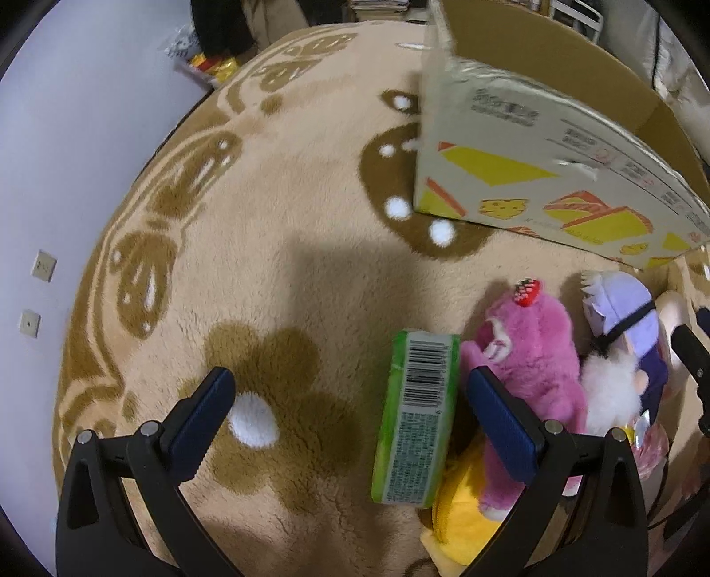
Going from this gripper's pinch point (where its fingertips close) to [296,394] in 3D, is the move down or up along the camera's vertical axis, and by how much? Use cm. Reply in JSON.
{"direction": "down", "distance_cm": 2.3}

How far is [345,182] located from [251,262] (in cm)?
8.2

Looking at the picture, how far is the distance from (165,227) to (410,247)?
0.656 feet

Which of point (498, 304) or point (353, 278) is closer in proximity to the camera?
point (498, 304)

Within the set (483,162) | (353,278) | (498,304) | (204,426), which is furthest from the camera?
(353,278)

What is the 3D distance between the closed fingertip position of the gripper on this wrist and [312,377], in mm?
29

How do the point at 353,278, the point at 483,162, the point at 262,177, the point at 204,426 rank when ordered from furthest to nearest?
the point at 262,177, the point at 353,278, the point at 483,162, the point at 204,426

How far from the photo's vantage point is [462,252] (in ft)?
0.528

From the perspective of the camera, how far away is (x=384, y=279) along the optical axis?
16.0 centimetres

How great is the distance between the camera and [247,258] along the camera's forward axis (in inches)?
6.79

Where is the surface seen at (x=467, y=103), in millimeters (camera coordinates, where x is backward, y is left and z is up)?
(-72, -40, 64)

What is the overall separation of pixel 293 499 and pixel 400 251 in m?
0.164

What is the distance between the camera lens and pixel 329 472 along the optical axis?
0.419ft

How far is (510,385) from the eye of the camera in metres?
0.095

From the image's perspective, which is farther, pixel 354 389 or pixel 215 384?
pixel 354 389

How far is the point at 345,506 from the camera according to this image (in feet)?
0.397

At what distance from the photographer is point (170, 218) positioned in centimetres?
19.3

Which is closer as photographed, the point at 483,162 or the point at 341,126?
the point at 483,162

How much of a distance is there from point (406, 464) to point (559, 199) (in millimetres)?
145

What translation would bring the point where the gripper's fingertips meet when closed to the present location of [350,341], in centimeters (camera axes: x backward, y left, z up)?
(-2.0, 0.0, 0.6)

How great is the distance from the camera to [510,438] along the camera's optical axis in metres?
0.065

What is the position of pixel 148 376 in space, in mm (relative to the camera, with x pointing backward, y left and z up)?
(-155, 151, -64)

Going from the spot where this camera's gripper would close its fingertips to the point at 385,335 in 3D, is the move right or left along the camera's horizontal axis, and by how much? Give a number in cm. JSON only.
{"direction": "right", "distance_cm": 1.9}

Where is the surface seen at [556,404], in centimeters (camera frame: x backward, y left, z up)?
(-7.6, -7.8, -4.4)

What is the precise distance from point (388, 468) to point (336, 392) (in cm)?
5.8

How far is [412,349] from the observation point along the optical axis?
0.103 meters

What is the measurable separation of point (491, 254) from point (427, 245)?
0.141ft
